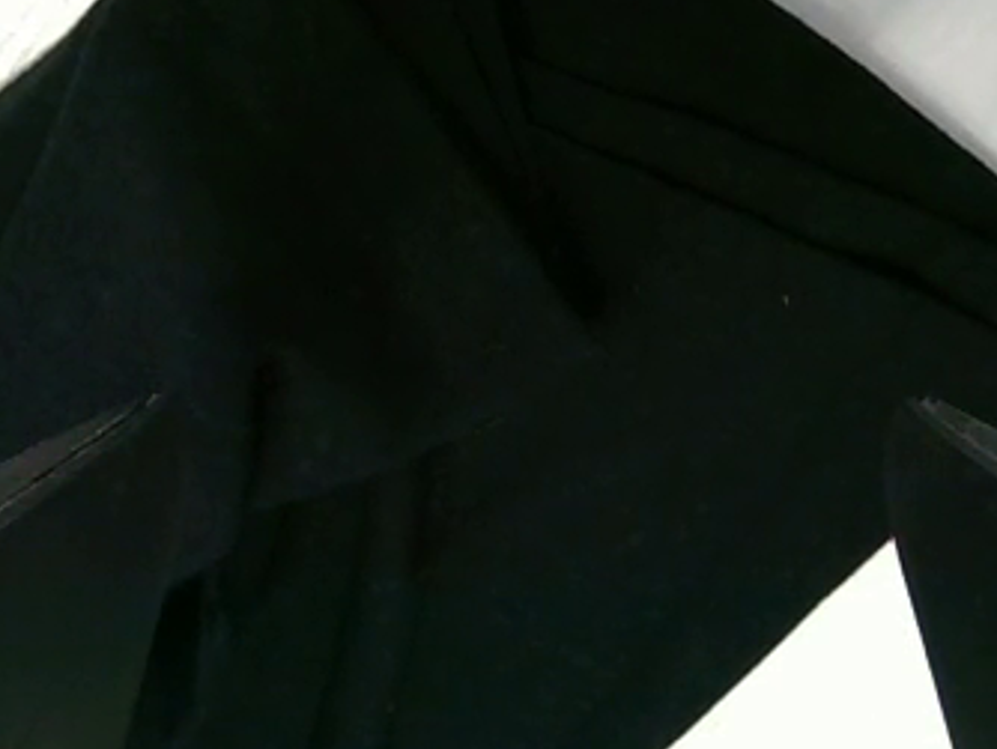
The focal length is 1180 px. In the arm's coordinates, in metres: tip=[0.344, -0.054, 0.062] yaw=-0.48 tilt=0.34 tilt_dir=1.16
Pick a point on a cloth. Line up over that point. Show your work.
Cloth: at (532, 276)
Where the gripper would land: (524, 242)
Gap right in the image ≈ 0.002 m
Gap up in the image ≈ -0.006 m
Image right, in the arm's axes = (cos(yaw), sin(yaw)) = (cos(-0.48), sin(-0.48)) = (0.887, -0.462)
Image up, in the arm's axes = (-sin(yaw), cos(yaw)) = (0.462, 0.887)
Move = gap right * image right + gap up * image up = 0.002 * (0.887, -0.462) + (-0.006) * (0.462, 0.887) = (-0.001, -0.006) m
New position = tip + move = (0.344, -0.054) + (-0.001, -0.006) = (0.343, -0.060) m
Length of the move = sqrt((-0.001)^2 + (-0.006)^2) = 0.006 m
Already lined up (within 0.02 m)? 0.006 < 0.02, so yes
